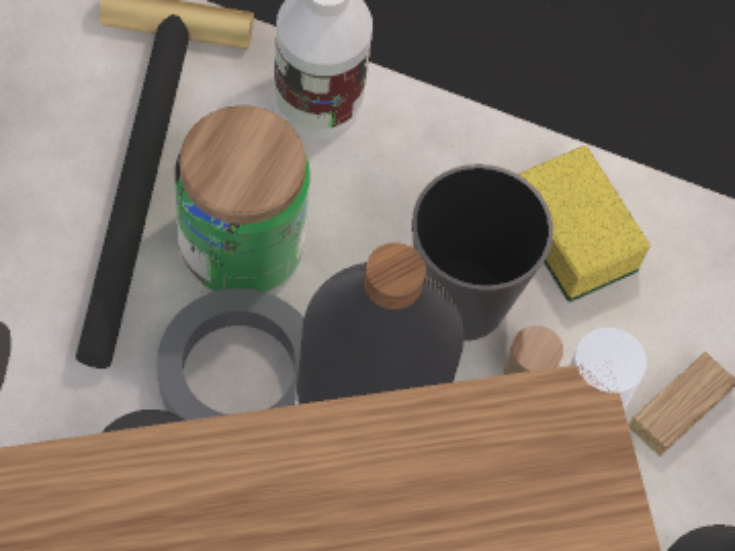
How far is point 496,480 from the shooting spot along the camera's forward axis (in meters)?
0.47

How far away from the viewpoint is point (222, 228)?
1144 millimetres

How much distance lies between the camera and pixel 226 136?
115.2cm

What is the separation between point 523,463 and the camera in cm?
47.7

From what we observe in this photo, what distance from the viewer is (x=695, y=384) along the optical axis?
1.21m

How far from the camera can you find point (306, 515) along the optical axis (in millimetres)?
466

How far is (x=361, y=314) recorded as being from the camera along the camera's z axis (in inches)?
36.44

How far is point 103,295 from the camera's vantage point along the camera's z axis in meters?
1.20
